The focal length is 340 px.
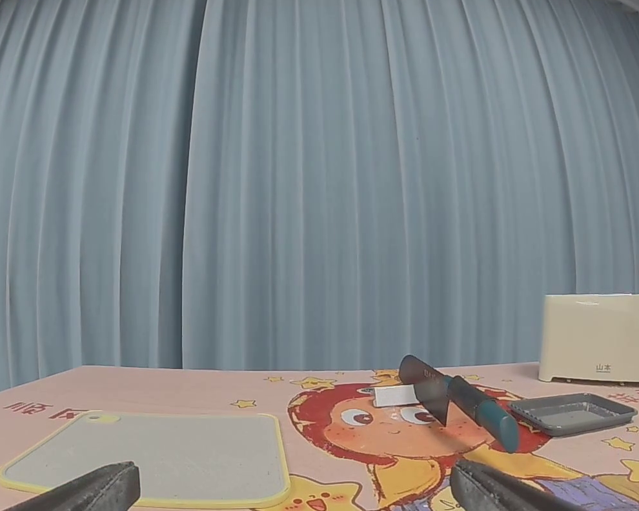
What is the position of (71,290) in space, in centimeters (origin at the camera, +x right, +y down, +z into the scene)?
(-95.0, 10.8, 109.6)

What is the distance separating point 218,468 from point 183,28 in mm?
1601

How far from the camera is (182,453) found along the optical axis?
10.59 inches

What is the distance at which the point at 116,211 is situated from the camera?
3.733ft

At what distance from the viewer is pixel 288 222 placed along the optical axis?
118.8cm

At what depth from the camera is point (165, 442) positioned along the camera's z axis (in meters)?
0.290

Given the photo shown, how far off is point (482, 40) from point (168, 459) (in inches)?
73.44

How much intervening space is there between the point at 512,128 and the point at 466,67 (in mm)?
321

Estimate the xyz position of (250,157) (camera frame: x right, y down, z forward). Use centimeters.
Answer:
(-24.2, -35.7, 119.1)

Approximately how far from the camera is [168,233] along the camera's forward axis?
1.128 meters

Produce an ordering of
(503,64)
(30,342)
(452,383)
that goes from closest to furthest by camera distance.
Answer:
1. (452,383)
2. (30,342)
3. (503,64)

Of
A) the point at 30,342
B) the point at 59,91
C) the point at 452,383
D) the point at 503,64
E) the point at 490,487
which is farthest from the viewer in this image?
the point at 503,64

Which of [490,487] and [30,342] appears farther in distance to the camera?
[30,342]

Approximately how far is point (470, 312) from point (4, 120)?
2.212 m

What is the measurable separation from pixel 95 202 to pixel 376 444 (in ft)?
4.278

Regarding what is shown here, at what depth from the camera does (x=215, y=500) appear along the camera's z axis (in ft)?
0.647

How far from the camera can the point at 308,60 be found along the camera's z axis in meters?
1.282

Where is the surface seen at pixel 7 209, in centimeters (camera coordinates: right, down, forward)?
(-133.6, -25.3, 111.8)

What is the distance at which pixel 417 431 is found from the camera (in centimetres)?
34.2

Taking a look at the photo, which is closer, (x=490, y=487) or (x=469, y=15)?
(x=490, y=487)

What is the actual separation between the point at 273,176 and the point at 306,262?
33.3cm

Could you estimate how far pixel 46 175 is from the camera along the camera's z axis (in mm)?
1122
